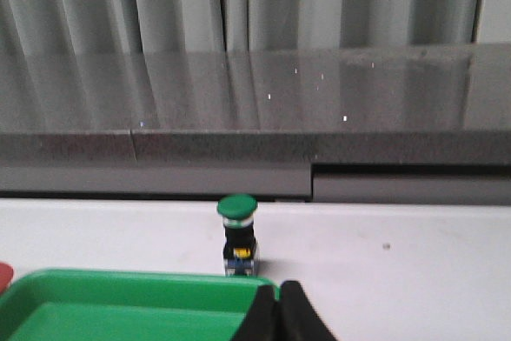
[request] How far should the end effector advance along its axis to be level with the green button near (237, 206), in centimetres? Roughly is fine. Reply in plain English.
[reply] Along where the gripper points, the separation between its tips and the green button near (237, 206) is 27 centimetres.
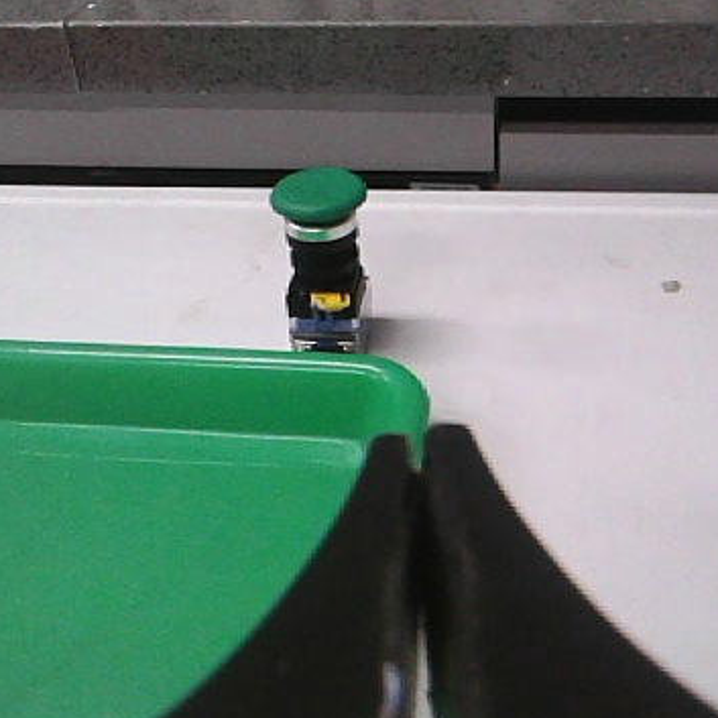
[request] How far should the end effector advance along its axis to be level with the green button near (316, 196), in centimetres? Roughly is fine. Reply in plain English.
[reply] Along where the gripper points, the separation between its tips and the green button near (316, 196) is 27 centimetres.
